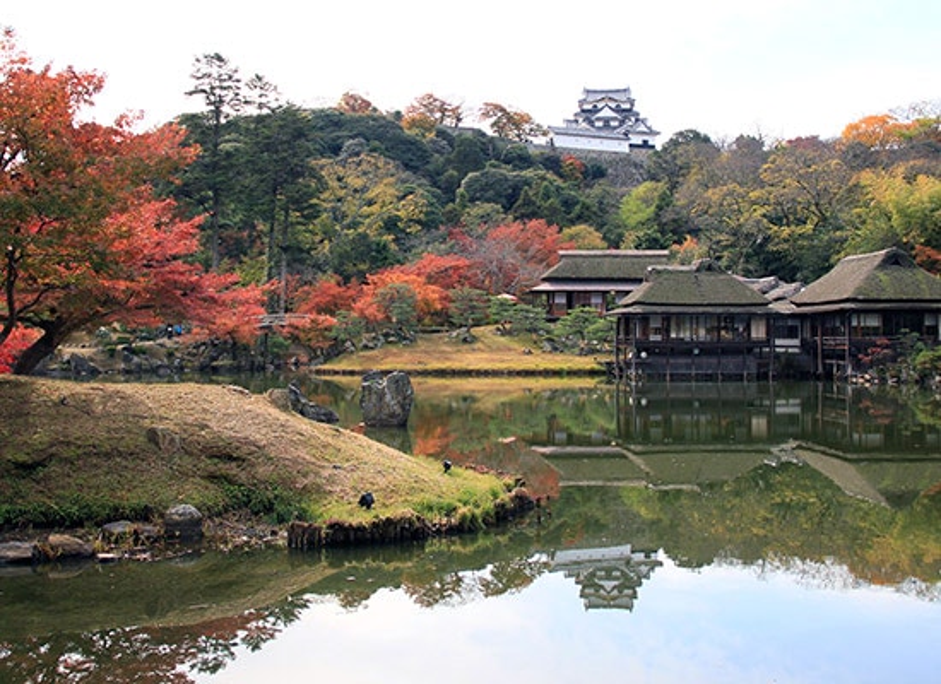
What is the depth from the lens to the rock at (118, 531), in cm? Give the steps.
Edge pixels: (103, 534), (135, 525)
True span across the view ≈ 36.7 cm
Span in the image = √((135 − 103)² + (534 − 525)²) = 33 px
Focal length ≈ 820 px
Depth = focal length × true span ÷ span in the image = 820 × 36.7 ÷ 33 = 911.9 cm
